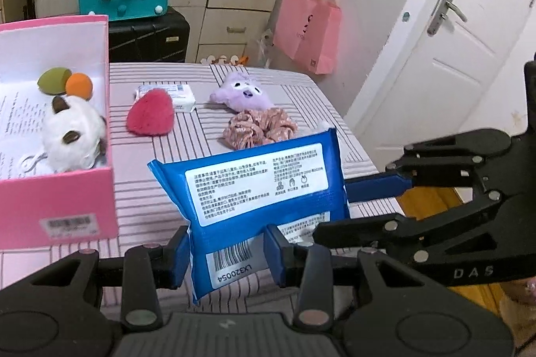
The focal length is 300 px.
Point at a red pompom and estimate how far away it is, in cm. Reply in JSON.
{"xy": [151, 115], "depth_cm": 34.4}
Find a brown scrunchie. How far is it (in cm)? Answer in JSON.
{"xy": [249, 129], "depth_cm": 35.2}
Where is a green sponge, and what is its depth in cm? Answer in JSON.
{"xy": [52, 81], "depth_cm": 34.8}
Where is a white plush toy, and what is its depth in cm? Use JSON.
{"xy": [74, 129], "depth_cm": 25.5}
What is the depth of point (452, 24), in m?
0.712
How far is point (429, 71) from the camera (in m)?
0.876
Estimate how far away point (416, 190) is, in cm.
141.0
